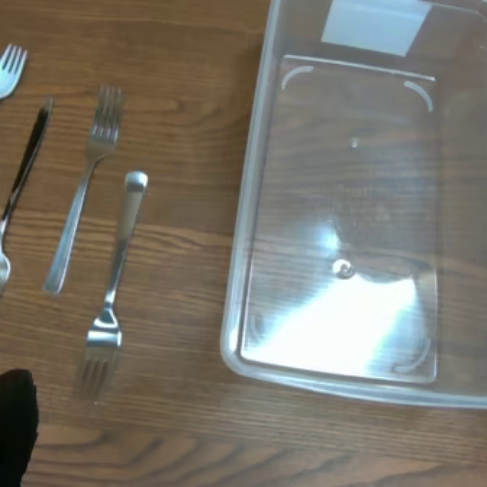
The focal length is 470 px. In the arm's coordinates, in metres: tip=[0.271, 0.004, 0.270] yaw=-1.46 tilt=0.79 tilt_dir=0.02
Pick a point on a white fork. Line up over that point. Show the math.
White fork: at (0, 83)
Going straight down, the gripper lands at: (233, 392)
Error right in the image ≈ -0.217 m
Error up in the image ≈ 0.260 m
Image right, in the arm's axes = (cos(yaw), sin(yaw)) = (cos(-1.46), sin(-1.46)) = (0.111, -0.994)
Image up, in the arm's axes = (-sin(yaw), cos(yaw)) = (0.994, 0.111)
Move = error right · image right + error up · image up = -0.217 · (0.111, -0.994) + 0.260 · (0.994, 0.111) = (0.234, 0.245) m
Goal = tip + move = (0.271, 0.004) + (0.234, 0.245) = (0.505, 0.249) m
Distance to move = √(0.234² + 0.245²) = 0.339 m
Lined up before the move (within 0.02 m)? 0.339 ≥ 0.02, so no
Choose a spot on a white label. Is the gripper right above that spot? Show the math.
White label: at (374, 21)
Going straight down, the gripper lands at: (233, 392)
Error right in the image ≈ 0.111 m
Error up in the image ≈ 0.304 m
Image right, in the arm's axes = (cos(yaw), sin(yaw)) = (cos(-1.46), sin(-1.46)) = (0.111, -0.994)
Image up, in the arm's axes = (-sin(yaw), cos(yaw)) = (0.994, 0.111)
Move = error right · image right + error up · image up = 0.111 · (0.111, -0.994) + 0.304 · (0.994, 0.111) = (0.314, -0.077) m
Goal = tip + move = (0.271, 0.004) + (0.314, -0.077) = (0.585, -0.073) m
Distance to move = √(0.314² + (-0.077)²) = 0.323 m
Lined up (within 0.02 m)? 0.323 ≥ 0.02, so no
